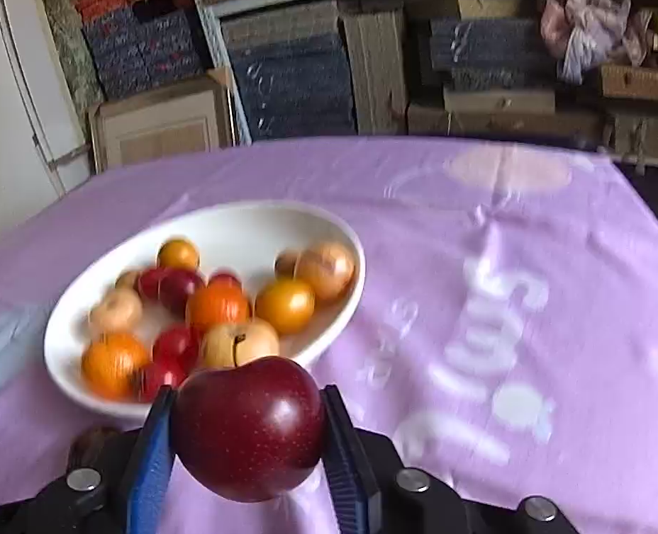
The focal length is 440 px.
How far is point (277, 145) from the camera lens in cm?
71.4

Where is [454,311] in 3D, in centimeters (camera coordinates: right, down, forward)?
(9.3, 3.1, 30.8)

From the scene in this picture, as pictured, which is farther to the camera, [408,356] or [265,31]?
[265,31]

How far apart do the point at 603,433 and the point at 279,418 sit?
211 millimetres

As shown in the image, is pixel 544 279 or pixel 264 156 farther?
pixel 264 156

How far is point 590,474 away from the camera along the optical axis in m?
0.183

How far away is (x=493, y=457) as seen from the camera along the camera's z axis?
0.207m

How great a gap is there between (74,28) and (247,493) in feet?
6.457

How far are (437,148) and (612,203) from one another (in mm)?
265

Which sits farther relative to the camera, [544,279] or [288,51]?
[288,51]

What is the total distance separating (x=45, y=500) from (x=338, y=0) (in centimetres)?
146.6

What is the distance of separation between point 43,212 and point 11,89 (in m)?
0.996

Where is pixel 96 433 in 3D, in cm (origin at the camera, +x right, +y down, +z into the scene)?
(-13.9, 10.2, 22.4)

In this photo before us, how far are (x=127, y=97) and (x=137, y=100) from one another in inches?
2.54

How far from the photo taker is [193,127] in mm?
1413

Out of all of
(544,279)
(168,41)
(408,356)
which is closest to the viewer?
(408,356)

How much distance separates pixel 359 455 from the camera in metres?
0.083

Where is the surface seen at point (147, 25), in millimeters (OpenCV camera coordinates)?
(-649, -952, 1387)

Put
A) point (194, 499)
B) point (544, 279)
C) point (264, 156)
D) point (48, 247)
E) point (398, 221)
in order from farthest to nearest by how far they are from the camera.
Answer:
point (264, 156) → point (48, 247) → point (398, 221) → point (544, 279) → point (194, 499)

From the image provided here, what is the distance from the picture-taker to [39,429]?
9.96 inches

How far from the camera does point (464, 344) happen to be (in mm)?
280

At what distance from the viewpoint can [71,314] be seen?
327 mm

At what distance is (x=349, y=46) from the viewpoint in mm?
1258
